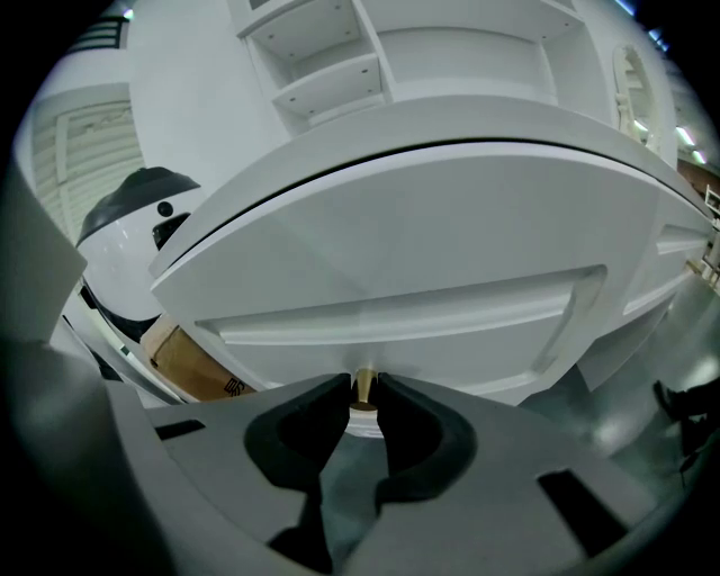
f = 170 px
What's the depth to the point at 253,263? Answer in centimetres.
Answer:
~8.0 centimetres
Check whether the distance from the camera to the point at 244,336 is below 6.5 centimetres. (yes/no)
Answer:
No
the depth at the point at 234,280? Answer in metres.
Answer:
~0.090 metres
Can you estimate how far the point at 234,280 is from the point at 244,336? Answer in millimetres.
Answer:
~59 millimetres
